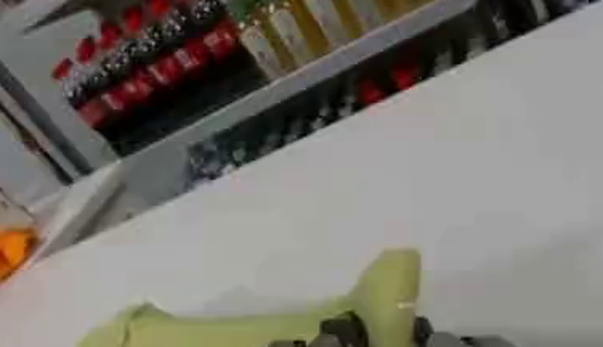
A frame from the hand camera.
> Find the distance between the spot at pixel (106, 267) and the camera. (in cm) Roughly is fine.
The image puts the spot at pixel (106, 267) at a depth of 57 centimeters.
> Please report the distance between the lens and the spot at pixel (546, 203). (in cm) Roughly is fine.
The depth of the spot at pixel (546, 203) is 27 centimeters.
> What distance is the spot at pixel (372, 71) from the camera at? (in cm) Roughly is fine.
From where the picture was taken, the spot at pixel (372, 71) is about 117 centimeters away.
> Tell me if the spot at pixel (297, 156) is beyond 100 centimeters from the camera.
no
